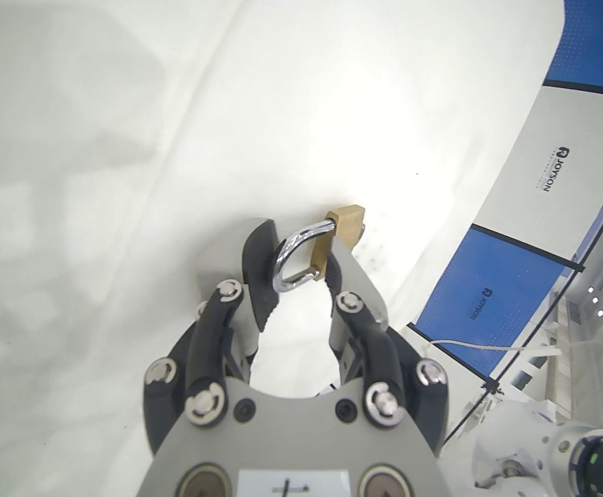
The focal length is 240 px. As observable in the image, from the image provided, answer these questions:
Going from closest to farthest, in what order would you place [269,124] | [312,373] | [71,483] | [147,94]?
[147,94]
[269,124]
[71,483]
[312,373]

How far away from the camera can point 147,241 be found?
0.086m

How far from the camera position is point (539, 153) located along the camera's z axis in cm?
206.4

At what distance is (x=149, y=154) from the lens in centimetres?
7.3

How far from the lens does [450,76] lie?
0.511 ft

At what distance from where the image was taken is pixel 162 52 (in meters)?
0.062

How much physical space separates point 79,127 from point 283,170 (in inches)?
2.77

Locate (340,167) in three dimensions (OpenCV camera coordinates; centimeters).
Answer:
(2.2, -4.4, 13.1)

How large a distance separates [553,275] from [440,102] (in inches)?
115.96

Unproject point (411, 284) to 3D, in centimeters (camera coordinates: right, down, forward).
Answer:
(16.7, 5.4, 36.4)

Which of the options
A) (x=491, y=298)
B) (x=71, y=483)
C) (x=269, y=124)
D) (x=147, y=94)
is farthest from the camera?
(x=491, y=298)

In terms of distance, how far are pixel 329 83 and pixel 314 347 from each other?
8.51 inches

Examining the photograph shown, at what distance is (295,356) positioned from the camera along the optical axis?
22.1cm

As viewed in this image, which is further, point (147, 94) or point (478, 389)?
point (478, 389)

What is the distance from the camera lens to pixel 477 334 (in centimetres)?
259.8

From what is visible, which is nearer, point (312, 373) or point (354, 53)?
point (354, 53)

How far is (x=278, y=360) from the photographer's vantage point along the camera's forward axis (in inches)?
7.99

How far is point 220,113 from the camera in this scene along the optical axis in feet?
0.261

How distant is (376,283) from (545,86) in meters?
3.090

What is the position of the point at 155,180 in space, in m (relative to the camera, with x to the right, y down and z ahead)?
(-0.048, -0.022, 0.077)

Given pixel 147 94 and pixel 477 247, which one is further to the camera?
pixel 477 247

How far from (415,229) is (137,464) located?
30.1cm

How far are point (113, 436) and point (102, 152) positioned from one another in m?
0.152
